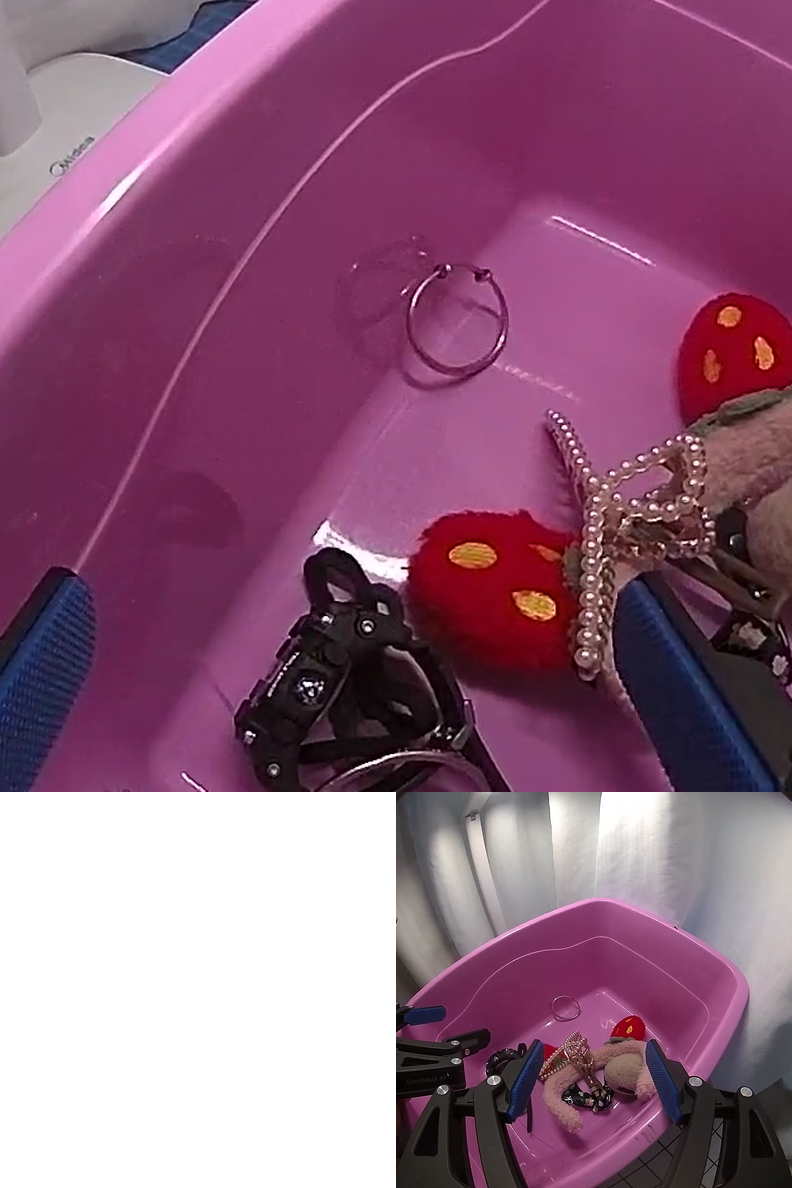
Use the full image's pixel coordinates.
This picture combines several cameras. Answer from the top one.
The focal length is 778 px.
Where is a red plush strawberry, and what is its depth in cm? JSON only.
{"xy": [495, 583], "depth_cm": 23.4}
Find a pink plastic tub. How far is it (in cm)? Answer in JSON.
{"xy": [153, 236], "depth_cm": 12.6}
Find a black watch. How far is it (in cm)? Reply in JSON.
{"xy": [324, 672], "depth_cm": 20.8}
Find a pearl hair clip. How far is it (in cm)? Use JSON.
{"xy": [634, 508], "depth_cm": 22.8}
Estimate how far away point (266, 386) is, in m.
0.197
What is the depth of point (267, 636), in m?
0.255
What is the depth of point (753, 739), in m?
0.070
